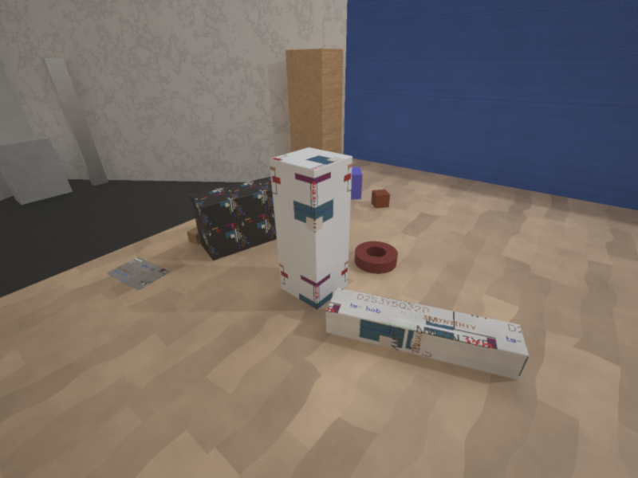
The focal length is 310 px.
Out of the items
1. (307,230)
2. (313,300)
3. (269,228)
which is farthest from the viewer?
(269,228)

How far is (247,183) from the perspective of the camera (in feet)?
1.834

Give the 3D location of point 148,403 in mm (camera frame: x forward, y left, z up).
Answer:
(306, 167, -161)

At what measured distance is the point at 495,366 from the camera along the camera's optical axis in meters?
0.322

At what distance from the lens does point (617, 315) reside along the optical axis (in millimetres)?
400

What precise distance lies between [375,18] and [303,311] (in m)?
0.820

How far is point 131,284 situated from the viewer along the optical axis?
0.468m

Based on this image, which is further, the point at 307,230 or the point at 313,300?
the point at 313,300

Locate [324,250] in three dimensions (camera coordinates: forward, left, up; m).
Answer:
(0.382, -0.006, -0.014)

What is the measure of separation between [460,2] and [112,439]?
0.975 metres

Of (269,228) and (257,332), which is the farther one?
(269,228)

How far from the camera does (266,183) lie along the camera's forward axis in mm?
558

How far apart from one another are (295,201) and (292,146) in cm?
247.5

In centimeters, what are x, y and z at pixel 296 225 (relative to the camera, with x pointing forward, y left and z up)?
(37.5, 2.7, 1.6)

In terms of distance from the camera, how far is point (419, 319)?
34.8cm

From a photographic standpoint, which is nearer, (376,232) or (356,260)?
(356,260)

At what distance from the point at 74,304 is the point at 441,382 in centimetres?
48.1

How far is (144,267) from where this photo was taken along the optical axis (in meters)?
0.507

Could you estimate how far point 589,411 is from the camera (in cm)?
29.2

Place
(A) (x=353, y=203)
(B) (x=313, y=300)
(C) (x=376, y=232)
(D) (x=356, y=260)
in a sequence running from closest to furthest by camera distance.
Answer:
(B) (x=313, y=300) < (D) (x=356, y=260) < (C) (x=376, y=232) < (A) (x=353, y=203)

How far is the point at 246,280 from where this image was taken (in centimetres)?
47.5

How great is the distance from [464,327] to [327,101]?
235.4 cm

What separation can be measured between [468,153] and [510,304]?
0.532 m
